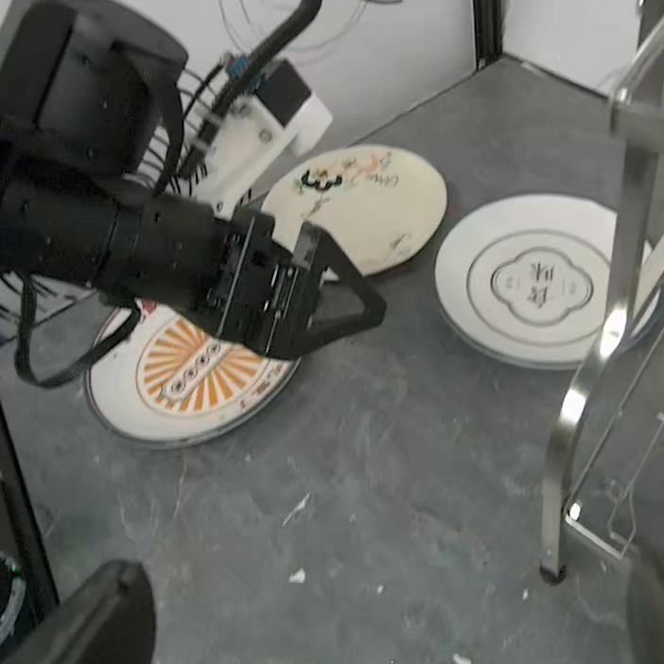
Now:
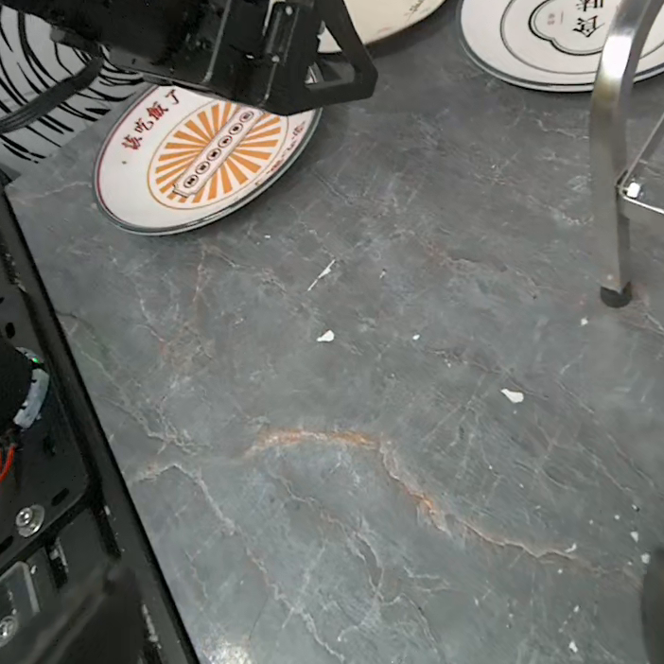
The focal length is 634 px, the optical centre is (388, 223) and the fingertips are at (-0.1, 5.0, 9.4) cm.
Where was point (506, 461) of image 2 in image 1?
out of view
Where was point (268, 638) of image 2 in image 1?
out of view
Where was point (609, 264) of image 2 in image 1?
[549, 544]
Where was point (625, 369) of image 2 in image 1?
[557, 648]
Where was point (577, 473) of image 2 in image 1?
out of view
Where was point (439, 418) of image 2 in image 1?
out of view
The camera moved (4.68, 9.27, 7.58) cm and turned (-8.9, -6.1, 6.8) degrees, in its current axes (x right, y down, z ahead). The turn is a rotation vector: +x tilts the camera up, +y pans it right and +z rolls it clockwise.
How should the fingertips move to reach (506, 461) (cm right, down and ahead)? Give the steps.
Match in image 1: out of view, so can't triangulate
Depth ≈ 30.5 cm
Right of the camera ≈ 5.7 cm
Down from the camera ≈ 10.8 cm
From the fingertips = (right, down, depth) − fingertips = (5.7, 10.8, 30.5) − (-0.1, 5.0, 9.4) = (5.8, 5.8, 21.1) cm
Between the fingers? no
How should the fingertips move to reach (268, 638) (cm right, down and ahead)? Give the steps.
Match in image 1: out of view, so can't triangulate
Depth ≈ 29.0 cm
Right of the camera ≈ -5.5 cm
Down from the camera ≈ 17.9 cm
From the fingertips = (right, down, depth) − fingertips = (-5.5, 17.9, 29.0) − (-0.1, 5.0, 9.4) = (-5.4, 12.9, 19.6) cm
Between the fingers? no
